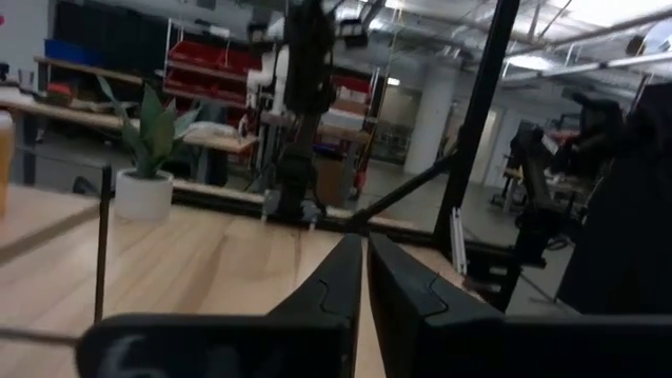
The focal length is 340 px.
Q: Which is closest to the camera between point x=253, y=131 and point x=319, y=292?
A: point x=319, y=292
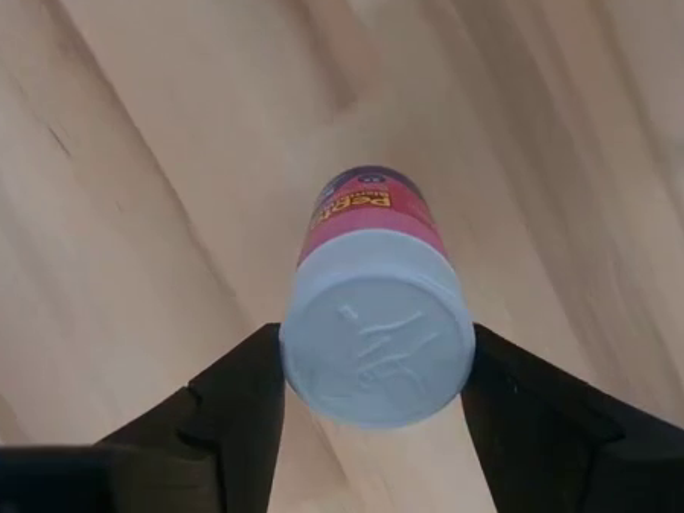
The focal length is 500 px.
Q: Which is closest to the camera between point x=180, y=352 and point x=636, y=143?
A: point x=636, y=143
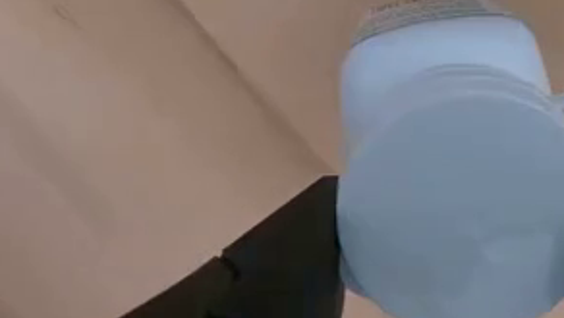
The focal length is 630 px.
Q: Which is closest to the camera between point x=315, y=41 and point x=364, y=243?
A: point x=364, y=243
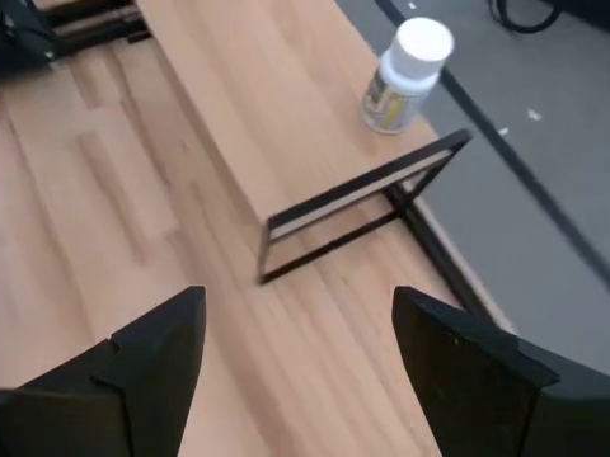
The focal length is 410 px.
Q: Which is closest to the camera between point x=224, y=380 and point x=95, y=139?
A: point x=224, y=380
